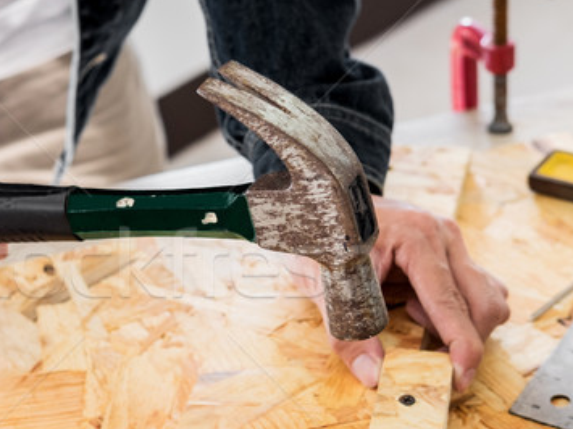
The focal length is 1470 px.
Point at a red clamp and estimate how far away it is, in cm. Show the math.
Position in the image: (470, 55)
Opposite edges: (459, 110), (485, 29)
Span in the image = sqrt((485 - 459)^2 + (110 - 29)^2) = 85 px
Real span ≈ 6.6 cm
Depth = focal length * real span / span in the image = 1470 * 6.6 / 85 = 114.1 cm
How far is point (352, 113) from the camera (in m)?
0.953
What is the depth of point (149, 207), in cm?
80.3
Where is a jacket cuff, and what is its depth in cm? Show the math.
Position in the image: (349, 129)
Opposite edges: (238, 147), (391, 144)
Span in the image = sqrt((391 - 238)^2 + (147 - 144)^2) = 153 px
Real span ≈ 9.9 cm
Depth = focal length * real span / span in the image = 1470 * 9.9 / 153 = 95.1 cm
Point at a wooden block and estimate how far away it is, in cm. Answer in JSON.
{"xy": [409, 420], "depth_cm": 81.1}
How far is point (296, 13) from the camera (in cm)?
96.9
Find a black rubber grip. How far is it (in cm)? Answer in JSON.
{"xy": [5, 212], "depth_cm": 85.6}
